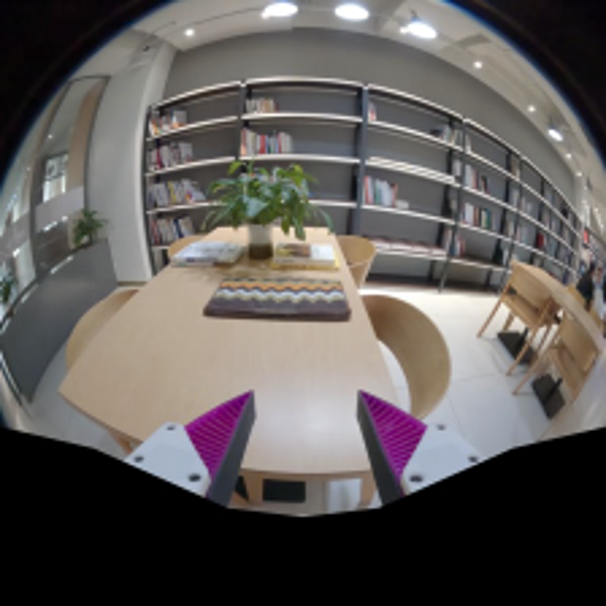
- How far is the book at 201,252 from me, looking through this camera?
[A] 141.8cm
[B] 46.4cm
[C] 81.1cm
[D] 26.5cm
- [C]
